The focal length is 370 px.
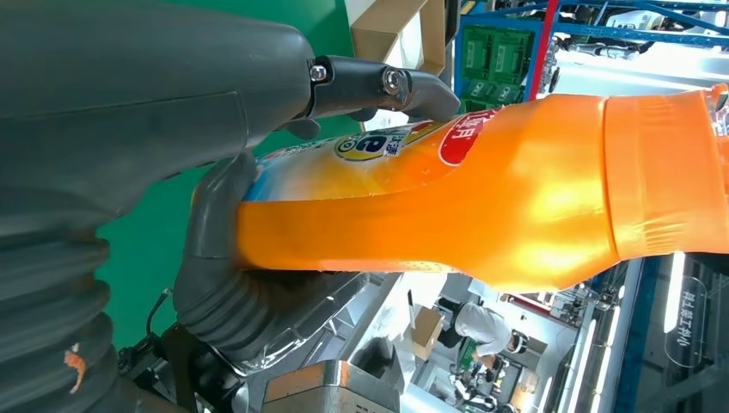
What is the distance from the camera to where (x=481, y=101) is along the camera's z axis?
9.466 ft
